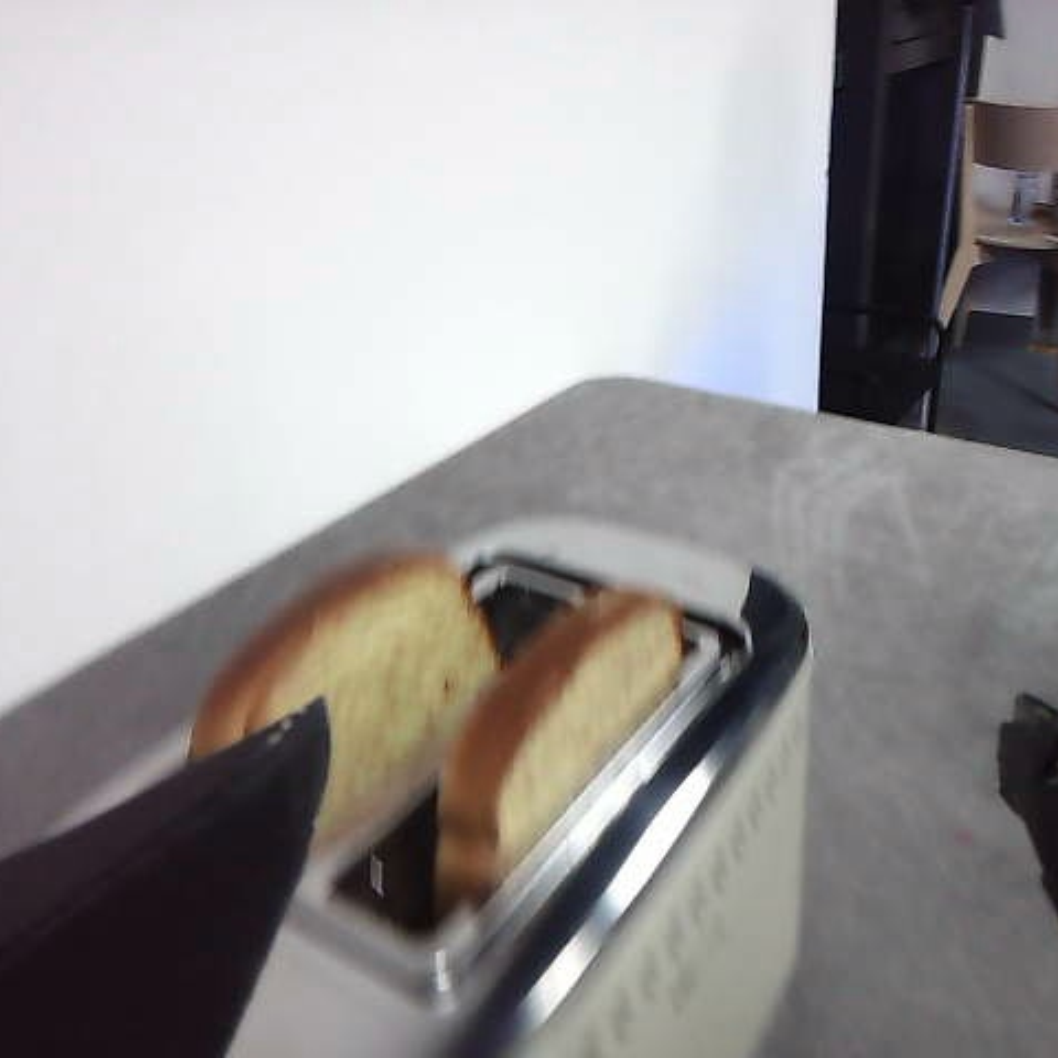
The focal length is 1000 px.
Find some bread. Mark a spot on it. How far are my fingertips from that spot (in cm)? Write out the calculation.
Where the fingertips would meet: pixel (669, 731), depth: about 13.3 cm
Bread: pixel (386, 640), depth: about 31.2 cm
Ahead = object depth - fingertip depth = 31.2 - 13.3 = 17.9 cm
Right of the fingertips: about -8.8 cm
Down from the fingertips: about 0.8 cm
Total distance = sqrt(ahead^2 + right^2 + down^2) = sqrt(17.9^2 + (-8.8)^2 + 0.8^2) = 20.0 cm
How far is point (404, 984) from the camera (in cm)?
23.4
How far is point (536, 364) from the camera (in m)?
0.996
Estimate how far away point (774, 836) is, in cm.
35.1
